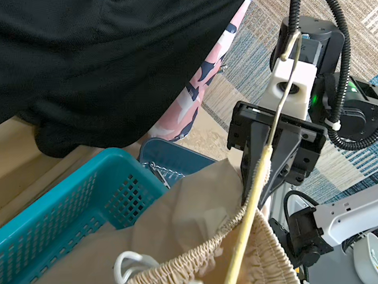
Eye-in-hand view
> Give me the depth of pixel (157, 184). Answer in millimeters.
It's roughly 382 millimeters from the lens.
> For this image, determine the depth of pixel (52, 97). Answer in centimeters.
Somewhere near 35.5 centimeters.
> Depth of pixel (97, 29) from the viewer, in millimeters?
About 275 millimeters from the camera.
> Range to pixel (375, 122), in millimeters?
Somewhere near 317 millimeters.
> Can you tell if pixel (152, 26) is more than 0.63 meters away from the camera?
no
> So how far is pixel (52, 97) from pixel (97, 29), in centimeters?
That's roughly 12.6 centimeters.
